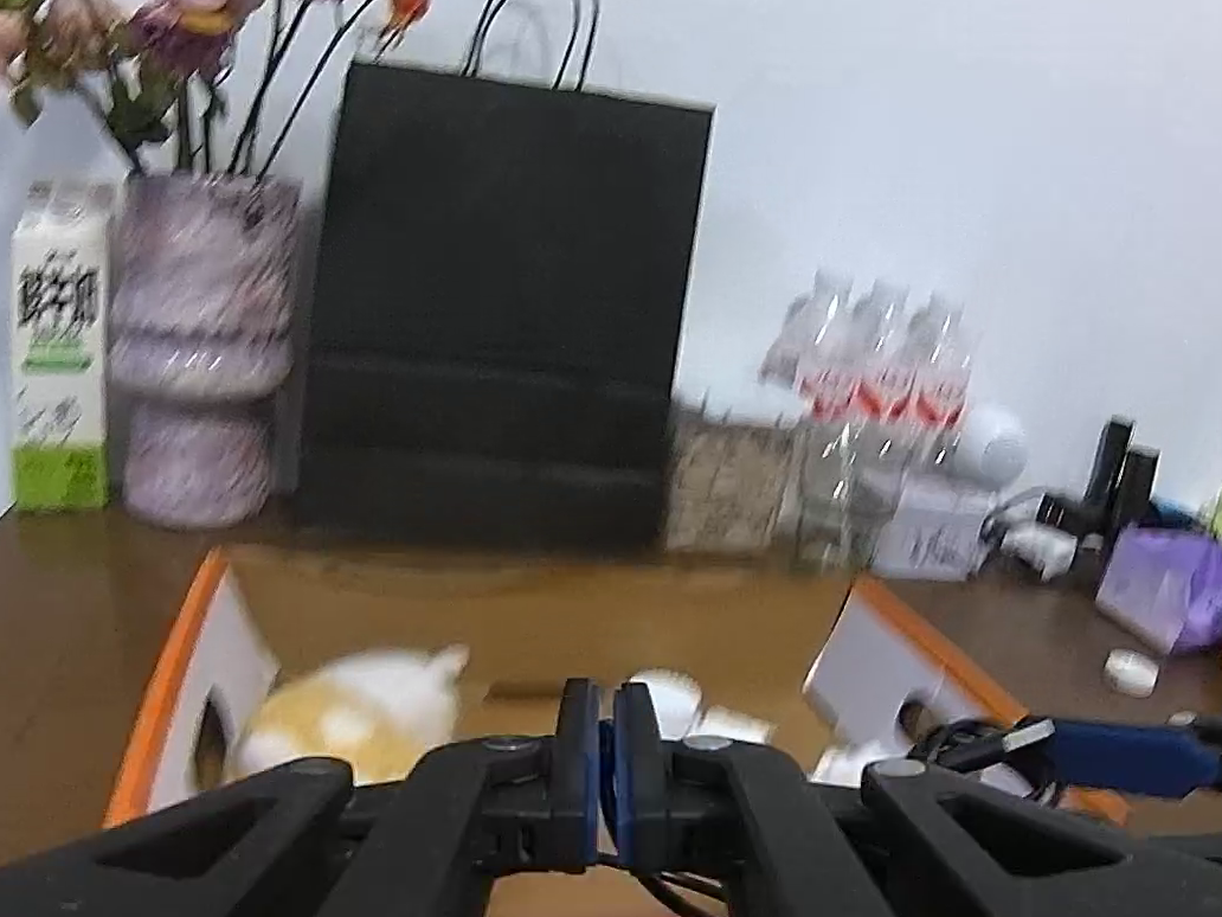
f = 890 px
1. Find a small white cap. Give the pixel, then the depth in inches. Answer unknown if you can't see it.
(1131, 668), 21.7 in
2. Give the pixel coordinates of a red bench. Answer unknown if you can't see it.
unknown
3. Can the camera see the purple packet right now?
Yep
4. Does a 20 in opening suffice to grasp the black paper bag at pixel (503, 307) across its width? Answer unknown if you can't see it.
Yep
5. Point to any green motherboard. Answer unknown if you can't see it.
unknown
